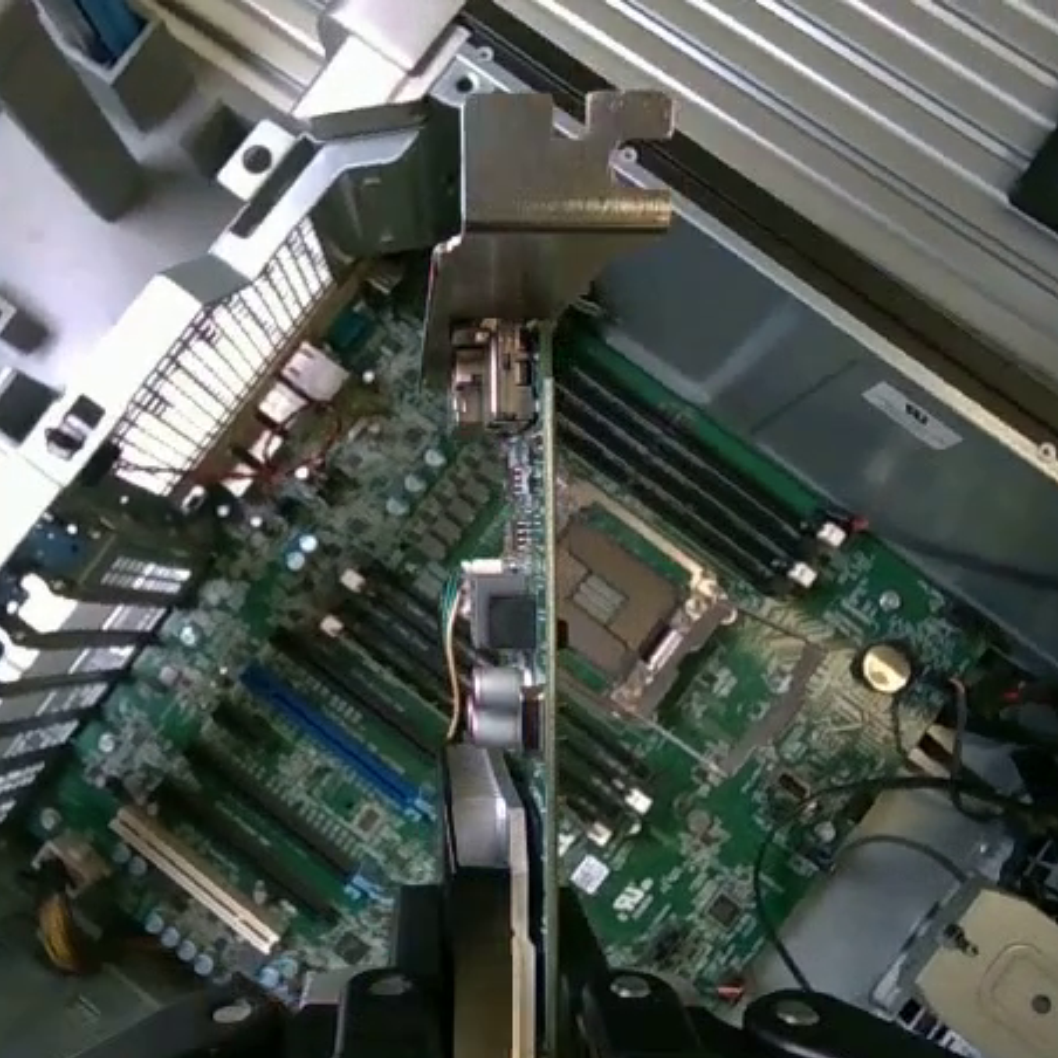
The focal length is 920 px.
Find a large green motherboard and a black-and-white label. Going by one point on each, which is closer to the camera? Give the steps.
Large green motherboard: pixel (275, 736), depth ≈ 39.8 cm
Black-and-white label: pixel (883, 396), depth ≈ 28.5 cm
Compare the depths: 28.5 < 39.8
Answer: black-and-white label
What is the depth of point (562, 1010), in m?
0.108
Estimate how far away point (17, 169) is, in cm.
42.9
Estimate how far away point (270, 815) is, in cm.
39.4
